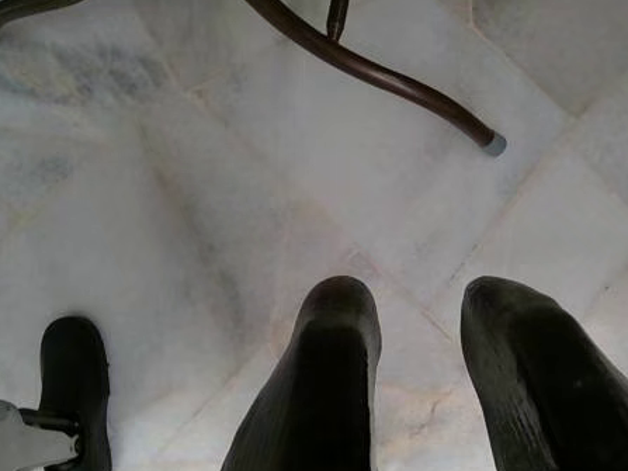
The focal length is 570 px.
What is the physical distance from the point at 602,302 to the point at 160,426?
0.533m

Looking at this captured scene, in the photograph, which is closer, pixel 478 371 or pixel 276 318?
pixel 478 371

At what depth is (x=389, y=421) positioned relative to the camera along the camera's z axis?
25.22 inches

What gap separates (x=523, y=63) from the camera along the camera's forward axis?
0.689 m

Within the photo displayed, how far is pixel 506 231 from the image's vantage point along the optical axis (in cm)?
66.1

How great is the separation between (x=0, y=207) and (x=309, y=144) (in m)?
0.377

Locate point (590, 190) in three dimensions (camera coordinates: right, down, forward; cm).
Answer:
(33.2, -5.4, 66.1)

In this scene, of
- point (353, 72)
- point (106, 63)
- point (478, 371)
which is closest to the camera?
point (478, 371)

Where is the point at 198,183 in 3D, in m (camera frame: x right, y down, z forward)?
(-0.137, -0.061, 0.696)

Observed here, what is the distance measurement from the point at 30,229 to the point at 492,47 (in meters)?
0.600

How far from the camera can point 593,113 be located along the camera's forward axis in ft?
2.211

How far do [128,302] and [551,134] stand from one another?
54.3 cm

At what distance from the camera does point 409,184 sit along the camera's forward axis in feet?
2.219

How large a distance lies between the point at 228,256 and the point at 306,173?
0.135 meters

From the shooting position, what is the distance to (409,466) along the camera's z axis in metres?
0.632

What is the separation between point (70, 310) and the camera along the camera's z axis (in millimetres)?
688

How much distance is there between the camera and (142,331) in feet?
2.221

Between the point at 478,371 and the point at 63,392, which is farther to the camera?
the point at 63,392

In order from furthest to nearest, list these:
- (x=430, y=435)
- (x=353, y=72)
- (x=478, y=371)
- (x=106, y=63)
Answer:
(x=106, y=63) → (x=430, y=435) → (x=353, y=72) → (x=478, y=371)

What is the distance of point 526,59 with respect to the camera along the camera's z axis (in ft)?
2.263

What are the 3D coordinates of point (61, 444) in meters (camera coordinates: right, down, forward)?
(-0.256, 0.213, 0.590)

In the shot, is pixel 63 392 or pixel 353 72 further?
pixel 63 392

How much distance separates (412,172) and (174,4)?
14.16 inches
